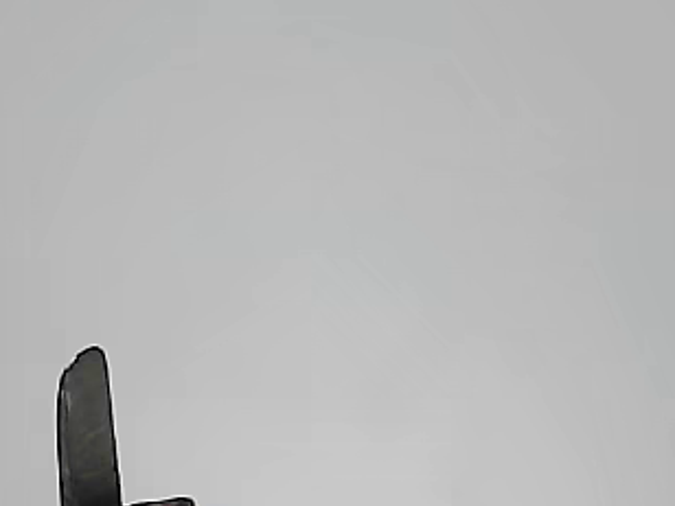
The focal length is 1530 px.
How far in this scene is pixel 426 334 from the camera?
0.328m

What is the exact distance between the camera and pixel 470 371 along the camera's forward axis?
0.324m

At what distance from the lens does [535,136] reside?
0.348 m

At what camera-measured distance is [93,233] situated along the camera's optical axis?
1.126 feet

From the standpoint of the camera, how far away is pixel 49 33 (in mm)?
368

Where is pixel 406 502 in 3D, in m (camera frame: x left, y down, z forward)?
(-0.014, 0.052, 0.312)

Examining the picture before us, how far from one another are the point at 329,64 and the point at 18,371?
4.07 inches

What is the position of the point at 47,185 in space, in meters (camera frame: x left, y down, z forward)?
(0.068, -0.016, 0.349)

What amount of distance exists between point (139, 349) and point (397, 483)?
0.064 m

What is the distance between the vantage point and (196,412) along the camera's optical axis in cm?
32.3

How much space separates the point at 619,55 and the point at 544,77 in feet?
0.064

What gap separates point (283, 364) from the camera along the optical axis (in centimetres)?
32.7

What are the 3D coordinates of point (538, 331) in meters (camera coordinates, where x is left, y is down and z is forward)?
(-0.043, 0.017, 0.327)

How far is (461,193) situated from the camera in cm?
34.3

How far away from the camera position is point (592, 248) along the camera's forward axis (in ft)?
1.098

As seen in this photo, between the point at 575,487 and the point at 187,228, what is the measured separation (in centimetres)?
10.5

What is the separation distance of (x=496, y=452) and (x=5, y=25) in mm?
163

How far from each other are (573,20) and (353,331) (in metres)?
0.097
